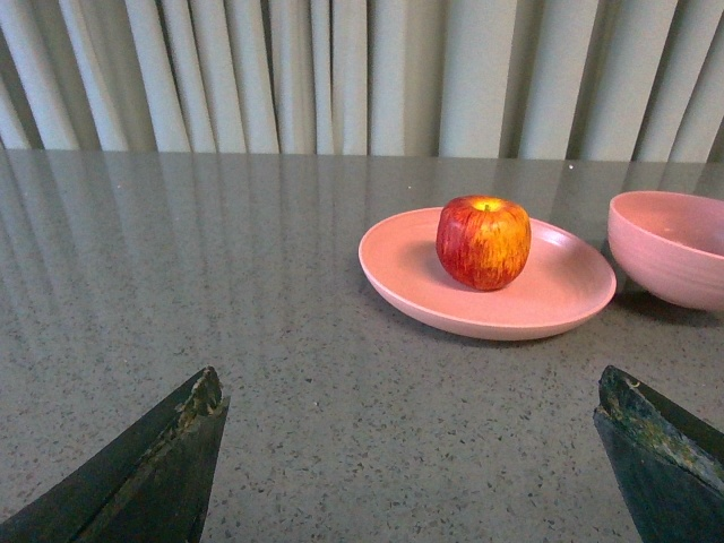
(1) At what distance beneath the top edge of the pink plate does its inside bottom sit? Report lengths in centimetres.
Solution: 2.4
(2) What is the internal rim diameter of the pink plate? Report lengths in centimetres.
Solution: 18.1
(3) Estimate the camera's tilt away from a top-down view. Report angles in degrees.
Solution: 61
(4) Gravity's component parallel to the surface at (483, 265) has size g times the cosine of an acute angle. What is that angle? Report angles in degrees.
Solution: 11
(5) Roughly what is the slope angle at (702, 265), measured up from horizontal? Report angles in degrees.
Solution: 77
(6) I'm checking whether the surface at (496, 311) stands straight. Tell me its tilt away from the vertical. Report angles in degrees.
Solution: 88
